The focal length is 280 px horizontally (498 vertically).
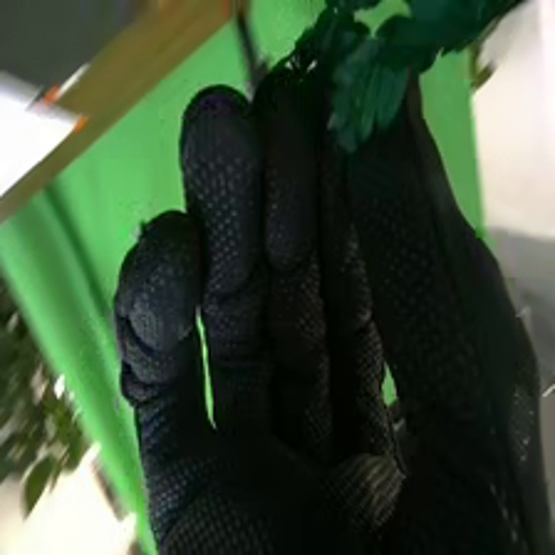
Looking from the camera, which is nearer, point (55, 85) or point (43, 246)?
point (55, 85)

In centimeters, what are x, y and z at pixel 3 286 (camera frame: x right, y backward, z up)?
(-232.0, -233.3, -5.0)

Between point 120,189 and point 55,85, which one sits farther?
point 120,189

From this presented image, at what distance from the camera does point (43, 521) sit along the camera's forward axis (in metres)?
2.554

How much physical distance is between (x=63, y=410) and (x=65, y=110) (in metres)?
2.988

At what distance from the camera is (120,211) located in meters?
1.159

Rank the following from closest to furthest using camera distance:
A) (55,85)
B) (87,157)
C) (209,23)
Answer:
(55,85), (209,23), (87,157)

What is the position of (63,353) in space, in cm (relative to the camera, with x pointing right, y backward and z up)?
(-91.4, -116.8, -18.4)

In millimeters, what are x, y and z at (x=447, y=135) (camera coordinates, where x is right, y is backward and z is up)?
(764, -1271, 362)

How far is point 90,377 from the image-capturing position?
1206 millimetres

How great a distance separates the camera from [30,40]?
0.613 feet

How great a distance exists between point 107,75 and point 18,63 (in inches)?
3.35

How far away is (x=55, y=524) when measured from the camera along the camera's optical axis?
2.630 meters

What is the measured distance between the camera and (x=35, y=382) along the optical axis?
246.4 cm

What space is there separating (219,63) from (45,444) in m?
2.726

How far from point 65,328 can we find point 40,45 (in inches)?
48.61

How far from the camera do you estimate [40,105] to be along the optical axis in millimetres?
240

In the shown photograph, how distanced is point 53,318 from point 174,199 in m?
0.572

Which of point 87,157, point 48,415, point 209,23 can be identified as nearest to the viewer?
point 209,23

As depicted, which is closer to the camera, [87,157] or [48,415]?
[87,157]

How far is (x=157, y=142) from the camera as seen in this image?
3.709ft

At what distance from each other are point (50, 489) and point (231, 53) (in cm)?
295.7

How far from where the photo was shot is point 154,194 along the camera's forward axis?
3.807 feet
